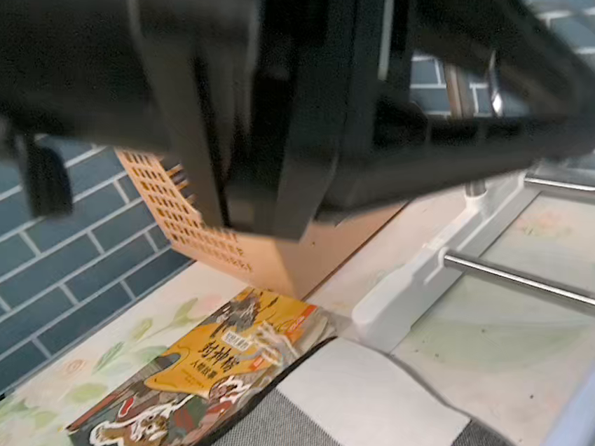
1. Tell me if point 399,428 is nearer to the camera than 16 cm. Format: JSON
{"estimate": false}
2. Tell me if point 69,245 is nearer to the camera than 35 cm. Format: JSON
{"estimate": false}
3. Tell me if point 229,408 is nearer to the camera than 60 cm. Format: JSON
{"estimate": true}
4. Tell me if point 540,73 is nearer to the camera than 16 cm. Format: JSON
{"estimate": true}
